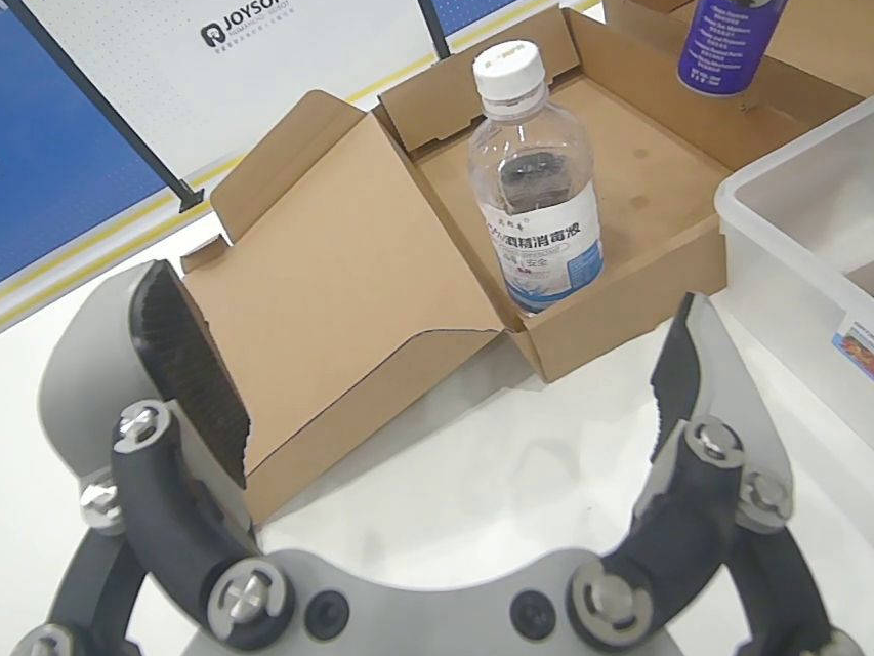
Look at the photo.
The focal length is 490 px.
Sweeping across the picture rightward, which of the spray can at pixel (729,34) or the white cap at pixel (509,72) gets touched first?
The white cap.
To widen the gap between the spray can at pixel (729,34) and the white cap at pixel (509,72), which way in the picture should the spray can at pixel (729,34) be slid, right or left?
Right.
